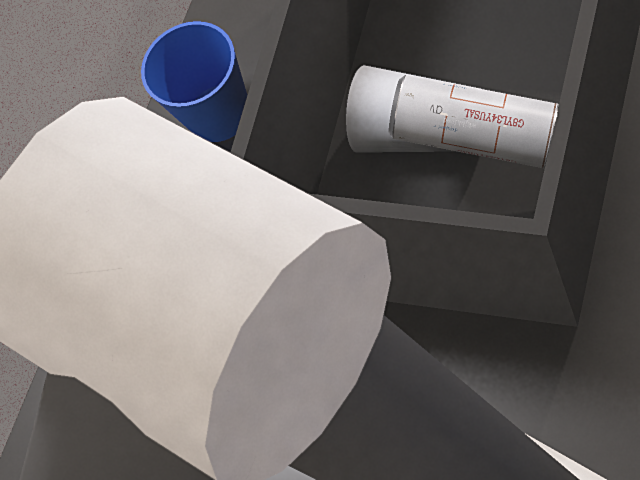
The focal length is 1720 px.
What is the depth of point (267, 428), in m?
0.62
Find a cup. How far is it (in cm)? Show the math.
Position in the image: (194, 75)
Endpoints: (172, 113), (232, 45)
Size in pixels = √((232 - 172)² + (113 - 45)²) = 91 px
Actual size ≈ 8.0 cm
Distance from the camera = focal length · actual size / size in pixels = 1720 · 8.0 / 91 = 151.2 cm
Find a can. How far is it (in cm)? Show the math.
Position in the image: (472, 120)
Endpoints: (466, 152), (478, 89)
Size in pixels = √((478 - 466)² + (152 - 89)²) = 64 px
Actual size ≈ 5.1 cm
Distance from the camera = focal length · actual size / size in pixels = 1720 · 5.1 / 64 = 137.1 cm
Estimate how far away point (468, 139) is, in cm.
137.5
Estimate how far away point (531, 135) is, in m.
1.36
